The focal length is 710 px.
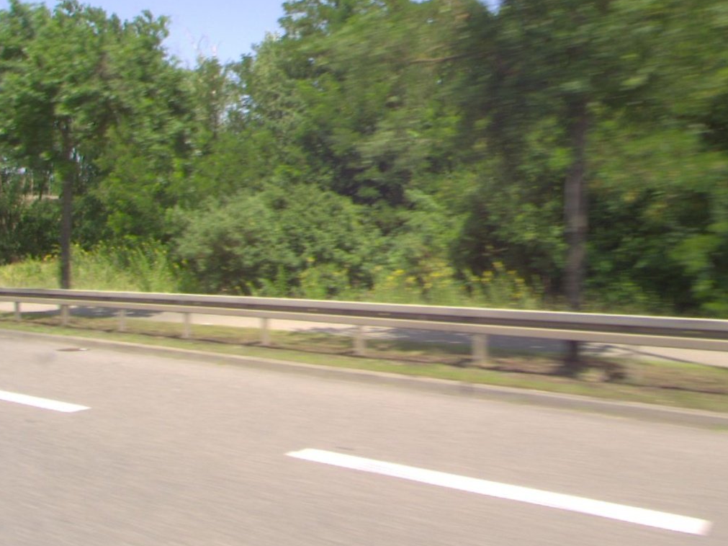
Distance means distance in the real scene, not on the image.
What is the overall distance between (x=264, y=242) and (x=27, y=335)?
21.1 feet

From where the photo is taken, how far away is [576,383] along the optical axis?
7806mm

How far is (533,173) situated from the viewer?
14.3 meters

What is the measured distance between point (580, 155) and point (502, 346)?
3484 mm

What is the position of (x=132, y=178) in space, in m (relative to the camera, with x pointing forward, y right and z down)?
(28.17, -9.05, -3.59)

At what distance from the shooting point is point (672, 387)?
738 centimetres

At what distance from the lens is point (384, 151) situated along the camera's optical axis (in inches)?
383

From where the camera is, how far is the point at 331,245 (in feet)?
62.3

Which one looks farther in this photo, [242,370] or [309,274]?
[309,274]

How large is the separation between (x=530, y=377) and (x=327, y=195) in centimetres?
1302

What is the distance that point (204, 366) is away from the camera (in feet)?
34.4

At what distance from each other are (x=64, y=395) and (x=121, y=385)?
813 mm

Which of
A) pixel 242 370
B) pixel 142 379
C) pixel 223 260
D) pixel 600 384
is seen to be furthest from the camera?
pixel 223 260

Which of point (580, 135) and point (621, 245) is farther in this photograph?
point (621, 245)

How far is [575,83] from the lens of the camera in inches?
318

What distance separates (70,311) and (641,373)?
41.2 feet

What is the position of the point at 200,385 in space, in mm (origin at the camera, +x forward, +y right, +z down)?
(8932, -2018, 1332)

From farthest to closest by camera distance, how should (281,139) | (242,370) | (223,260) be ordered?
(281,139) → (223,260) → (242,370)

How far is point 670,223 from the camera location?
12406mm

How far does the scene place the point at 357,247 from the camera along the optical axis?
1920cm

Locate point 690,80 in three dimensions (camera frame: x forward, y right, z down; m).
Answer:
(8.23, 3.93, -2.22)

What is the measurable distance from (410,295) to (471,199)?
8.54 feet

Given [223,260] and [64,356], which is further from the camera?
[223,260]
